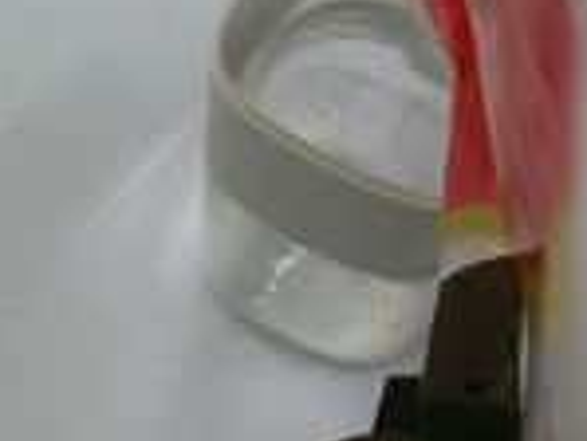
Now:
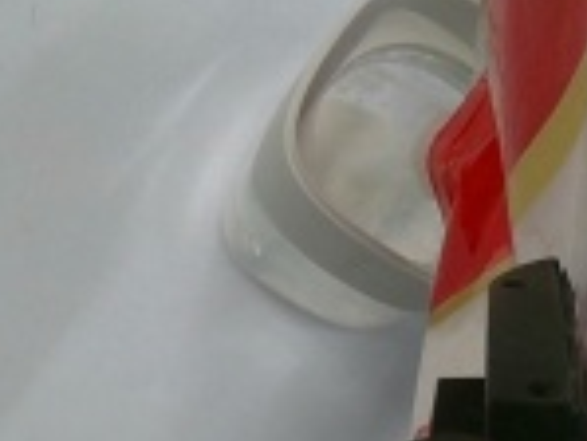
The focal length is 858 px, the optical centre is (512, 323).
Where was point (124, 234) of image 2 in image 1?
[96, 280]
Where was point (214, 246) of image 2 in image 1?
[196, 288]
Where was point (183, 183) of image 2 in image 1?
[161, 227]
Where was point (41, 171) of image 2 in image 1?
[9, 223]
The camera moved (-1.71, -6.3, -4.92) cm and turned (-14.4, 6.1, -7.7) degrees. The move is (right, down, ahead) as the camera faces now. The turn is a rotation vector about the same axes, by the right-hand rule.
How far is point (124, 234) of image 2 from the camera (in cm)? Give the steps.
Match in image 1: (96, 280)
Lens distortion: small
Corrected for the turn = (96, 280) rotated by (14.4, -6.1, 7.7) degrees = (-25, -24)
Shift in y = -24 - 234 = -258 px
Pixels from centre = -24 - 323 = -347 px
Depth = (focal length × move down - pixels from centre × move ahead) / shift = (858 × (-6.3) - (-347) × (-4.92)) / (-258) = (-5405.4 - 1707.24) / (-258) = -7112.64 / (-258) = 27.6 cm
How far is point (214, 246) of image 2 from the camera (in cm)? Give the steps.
Match in image 1: (196, 288)
Lens distortion: small
Corrected for the turn = (196, 288) rotated by (14.4, -6.1, 7.7) degrees = (92, 4)
Shift in y = 4 - 246 = -242 px
Pixels from centre = 4 - 323 = -319 px
Depth = (focal length × move down - pixels from centre × move ahead) / shift = (858 × (-6.3) - (-319) × (-4.92)) / (-242) = (-5405.4 - 1569.48) / (-242) = -6974.88 / (-242) = 28.8 cm
